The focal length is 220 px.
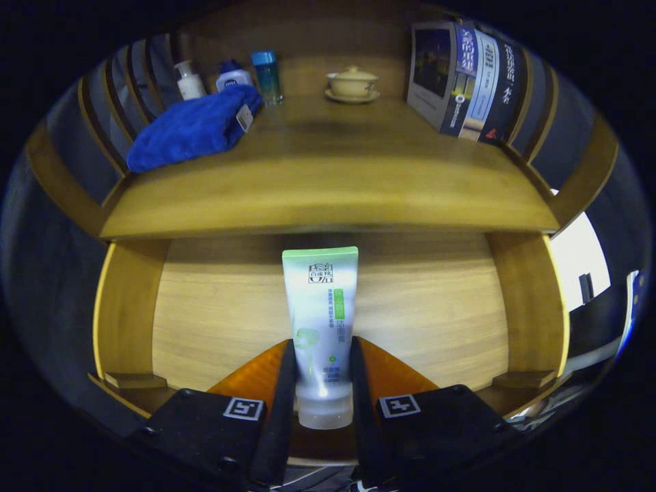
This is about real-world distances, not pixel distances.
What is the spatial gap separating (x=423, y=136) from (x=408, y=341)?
0.283 m

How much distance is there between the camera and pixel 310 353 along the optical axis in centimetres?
11.6

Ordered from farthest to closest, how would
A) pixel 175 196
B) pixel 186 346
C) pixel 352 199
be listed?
1. pixel 186 346
2. pixel 175 196
3. pixel 352 199

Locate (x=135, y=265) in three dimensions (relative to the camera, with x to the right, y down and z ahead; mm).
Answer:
(-260, 26, 218)

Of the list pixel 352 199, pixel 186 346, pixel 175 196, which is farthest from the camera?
pixel 186 346

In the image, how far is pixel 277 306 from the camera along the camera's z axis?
0.833 feet

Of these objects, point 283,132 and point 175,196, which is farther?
point 283,132

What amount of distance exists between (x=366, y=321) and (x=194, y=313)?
222mm

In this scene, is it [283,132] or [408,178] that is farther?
[283,132]

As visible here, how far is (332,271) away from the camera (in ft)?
0.376

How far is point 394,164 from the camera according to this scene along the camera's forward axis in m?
0.199

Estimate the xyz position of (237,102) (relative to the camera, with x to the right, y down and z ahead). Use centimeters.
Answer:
(-11.8, -22.2, 21.9)

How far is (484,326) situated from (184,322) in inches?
15.72

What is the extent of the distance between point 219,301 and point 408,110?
43.4 centimetres

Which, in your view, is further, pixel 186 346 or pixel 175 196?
pixel 186 346

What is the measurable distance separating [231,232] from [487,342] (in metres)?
0.330

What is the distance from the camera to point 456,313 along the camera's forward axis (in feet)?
0.761

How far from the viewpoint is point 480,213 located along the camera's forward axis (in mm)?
163

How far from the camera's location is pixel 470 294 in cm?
24.3

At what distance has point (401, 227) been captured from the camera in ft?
0.548

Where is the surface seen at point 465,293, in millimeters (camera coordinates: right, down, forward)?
(177, 68, 244)

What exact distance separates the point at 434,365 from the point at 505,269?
0.570 feet

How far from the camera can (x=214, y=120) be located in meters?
0.196
